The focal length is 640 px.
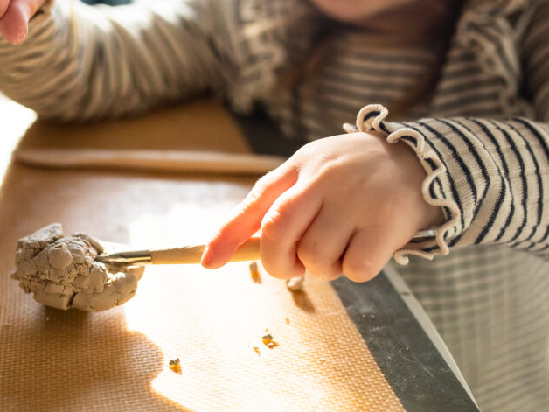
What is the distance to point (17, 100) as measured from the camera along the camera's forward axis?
560 millimetres

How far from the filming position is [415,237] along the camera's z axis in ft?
1.19

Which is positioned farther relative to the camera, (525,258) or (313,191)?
(525,258)

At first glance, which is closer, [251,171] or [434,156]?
[434,156]

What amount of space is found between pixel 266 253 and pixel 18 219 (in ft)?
0.69

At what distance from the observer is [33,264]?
362mm

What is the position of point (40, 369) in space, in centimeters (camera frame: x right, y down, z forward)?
(-12, 8, 33)

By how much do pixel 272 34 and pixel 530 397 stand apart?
0.46 metres

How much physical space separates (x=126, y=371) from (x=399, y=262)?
158 mm

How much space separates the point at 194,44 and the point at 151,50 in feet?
0.17

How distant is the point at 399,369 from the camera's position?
0.35 metres

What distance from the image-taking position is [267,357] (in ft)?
1.14

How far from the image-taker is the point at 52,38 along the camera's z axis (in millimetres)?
526

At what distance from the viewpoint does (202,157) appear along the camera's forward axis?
54cm

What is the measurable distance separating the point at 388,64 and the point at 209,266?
1.29ft

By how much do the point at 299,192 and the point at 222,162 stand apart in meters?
0.21

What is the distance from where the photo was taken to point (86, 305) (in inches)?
14.1

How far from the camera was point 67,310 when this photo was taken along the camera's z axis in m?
0.37

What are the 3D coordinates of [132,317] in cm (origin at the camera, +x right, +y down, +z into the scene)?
(-8, 6, 37)

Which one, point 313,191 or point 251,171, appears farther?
point 251,171

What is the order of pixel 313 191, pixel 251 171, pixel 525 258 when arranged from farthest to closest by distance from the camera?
pixel 525 258 > pixel 251 171 > pixel 313 191

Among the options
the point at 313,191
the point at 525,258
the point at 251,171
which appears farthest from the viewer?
the point at 525,258

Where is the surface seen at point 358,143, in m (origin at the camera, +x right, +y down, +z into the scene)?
(0.05, -0.04, 0.36)
